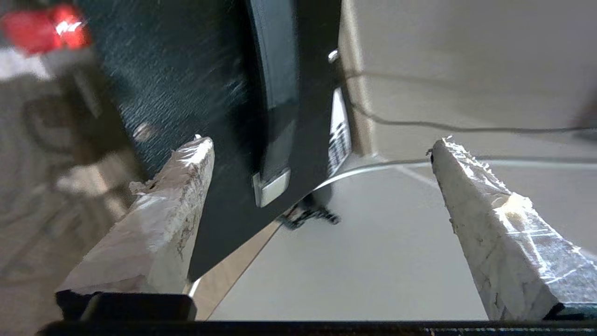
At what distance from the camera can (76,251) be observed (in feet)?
1.033

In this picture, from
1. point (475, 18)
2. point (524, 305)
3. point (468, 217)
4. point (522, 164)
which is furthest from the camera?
point (522, 164)

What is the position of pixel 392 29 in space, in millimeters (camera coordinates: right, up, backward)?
(106, 158, -333)

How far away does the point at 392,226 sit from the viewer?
1.775 feet

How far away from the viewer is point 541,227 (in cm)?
7.9

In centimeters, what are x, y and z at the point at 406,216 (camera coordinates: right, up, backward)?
(19.5, -8.3, -54.3)

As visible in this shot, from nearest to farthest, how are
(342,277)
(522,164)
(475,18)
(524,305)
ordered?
(524,305)
(475,18)
(522,164)
(342,277)

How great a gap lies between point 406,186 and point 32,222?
53.8cm

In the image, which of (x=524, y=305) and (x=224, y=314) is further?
(x=224, y=314)

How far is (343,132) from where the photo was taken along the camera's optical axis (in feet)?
1.764

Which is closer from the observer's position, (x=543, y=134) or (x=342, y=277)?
(x=543, y=134)

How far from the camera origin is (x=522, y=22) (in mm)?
249

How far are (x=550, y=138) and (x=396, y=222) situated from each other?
27.4 centimetres

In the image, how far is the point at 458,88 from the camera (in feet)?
1.126

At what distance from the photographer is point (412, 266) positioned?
49.7cm

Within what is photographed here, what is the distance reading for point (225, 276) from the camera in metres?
0.544

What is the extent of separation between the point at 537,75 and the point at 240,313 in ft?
1.794

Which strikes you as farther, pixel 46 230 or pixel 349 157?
pixel 349 157

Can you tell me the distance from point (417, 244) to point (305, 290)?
0.690ft

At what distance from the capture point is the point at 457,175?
10.2cm

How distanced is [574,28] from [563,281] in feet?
0.871

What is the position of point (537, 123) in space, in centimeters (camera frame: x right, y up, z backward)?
(25.4, 5.0, -31.5)

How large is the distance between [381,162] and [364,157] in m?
0.039
